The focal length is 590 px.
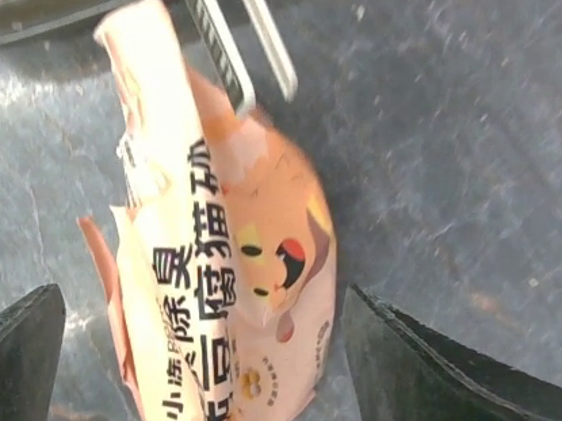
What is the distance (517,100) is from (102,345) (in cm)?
35.9

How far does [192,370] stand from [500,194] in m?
0.279

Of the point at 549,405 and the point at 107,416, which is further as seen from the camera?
the point at 107,416

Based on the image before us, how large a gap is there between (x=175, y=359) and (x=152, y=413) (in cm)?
3.4

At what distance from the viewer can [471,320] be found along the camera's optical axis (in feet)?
1.473

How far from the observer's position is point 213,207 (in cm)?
28.2

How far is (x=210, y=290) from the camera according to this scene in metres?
0.270

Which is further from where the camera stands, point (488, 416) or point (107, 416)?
point (107, 416)

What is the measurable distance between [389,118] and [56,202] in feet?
0.846

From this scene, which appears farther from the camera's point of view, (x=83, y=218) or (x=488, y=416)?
(x=83, y=218)

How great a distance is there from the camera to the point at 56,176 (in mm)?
432

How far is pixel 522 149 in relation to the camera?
44.7 cm

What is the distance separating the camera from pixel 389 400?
116 millimetres

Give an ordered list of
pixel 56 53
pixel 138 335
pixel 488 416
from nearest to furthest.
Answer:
pixel 488 416, pixel 138 335, pixel 56 53

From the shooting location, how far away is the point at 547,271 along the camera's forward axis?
1.478ft

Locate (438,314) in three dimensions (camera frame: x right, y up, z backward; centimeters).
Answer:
(11.5, -7.8, -44.8)

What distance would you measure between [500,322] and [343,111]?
0.195 m

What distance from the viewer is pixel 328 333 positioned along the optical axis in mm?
372

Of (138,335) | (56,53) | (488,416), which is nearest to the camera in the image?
(488,416)

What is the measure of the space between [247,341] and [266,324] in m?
0.015

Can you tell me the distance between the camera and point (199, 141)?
28.7 centimetres

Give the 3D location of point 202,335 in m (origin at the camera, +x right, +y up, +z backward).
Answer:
(-0.037, -0.058, -0.267)

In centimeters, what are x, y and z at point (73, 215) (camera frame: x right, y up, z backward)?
(-16.0, -0.4, -43.3)
